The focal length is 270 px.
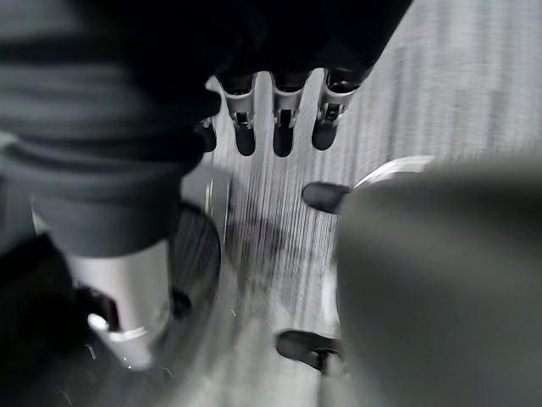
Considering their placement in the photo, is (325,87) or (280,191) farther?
(280,191)

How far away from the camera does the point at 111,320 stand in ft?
0.36

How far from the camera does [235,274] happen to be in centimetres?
62.4

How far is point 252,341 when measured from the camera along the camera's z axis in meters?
0.63

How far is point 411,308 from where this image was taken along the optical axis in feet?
0.28

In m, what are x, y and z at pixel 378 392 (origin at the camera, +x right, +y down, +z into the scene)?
(0.036, 0.051, 0.078)

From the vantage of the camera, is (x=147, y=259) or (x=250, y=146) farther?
(x=250, y=146)

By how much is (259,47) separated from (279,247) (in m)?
0.55

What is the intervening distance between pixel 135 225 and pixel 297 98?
10.5cm

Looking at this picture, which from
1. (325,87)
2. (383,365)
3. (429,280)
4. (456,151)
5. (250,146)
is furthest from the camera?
(456,151)

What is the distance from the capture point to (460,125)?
0.51m

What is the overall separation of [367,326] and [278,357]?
598 mm

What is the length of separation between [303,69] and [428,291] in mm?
73

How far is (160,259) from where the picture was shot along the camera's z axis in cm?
10.1

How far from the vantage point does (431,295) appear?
0.269ft

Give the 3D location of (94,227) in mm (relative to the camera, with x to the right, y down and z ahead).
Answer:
(-41, 3, 67)

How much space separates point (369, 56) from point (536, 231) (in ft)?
0.19

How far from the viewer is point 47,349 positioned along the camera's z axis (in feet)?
0.55

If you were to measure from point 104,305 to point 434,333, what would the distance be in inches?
4.34

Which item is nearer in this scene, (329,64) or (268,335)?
(329,64)

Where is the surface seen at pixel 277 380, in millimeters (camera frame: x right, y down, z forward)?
(46, 381, 622)

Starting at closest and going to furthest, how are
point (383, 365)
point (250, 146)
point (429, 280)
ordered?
point (429, 280)
point (383, 365)
point (250, 146)

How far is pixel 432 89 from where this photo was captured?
52.3 centimetres
